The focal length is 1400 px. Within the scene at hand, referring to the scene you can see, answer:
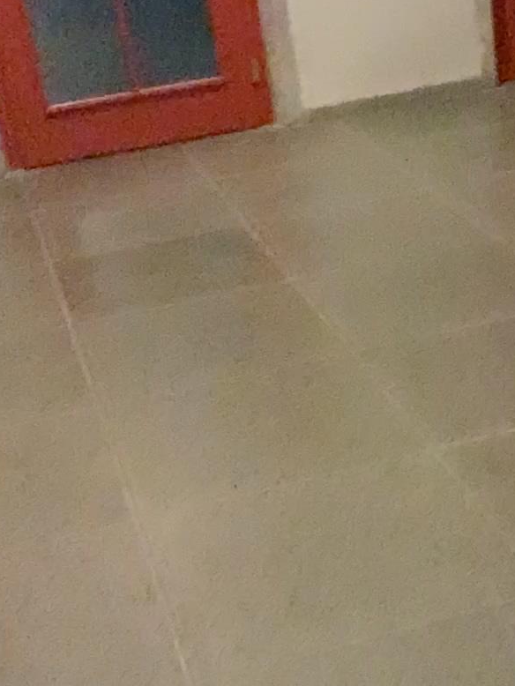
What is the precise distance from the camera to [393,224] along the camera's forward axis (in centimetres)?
480

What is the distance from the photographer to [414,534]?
2.80 m

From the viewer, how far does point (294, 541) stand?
2849mm

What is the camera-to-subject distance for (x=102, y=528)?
303 cm

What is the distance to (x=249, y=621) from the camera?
8.55ft

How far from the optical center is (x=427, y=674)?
2.37m

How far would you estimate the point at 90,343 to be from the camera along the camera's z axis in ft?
13.5

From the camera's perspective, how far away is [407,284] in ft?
13.9

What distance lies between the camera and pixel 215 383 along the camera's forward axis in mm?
3693
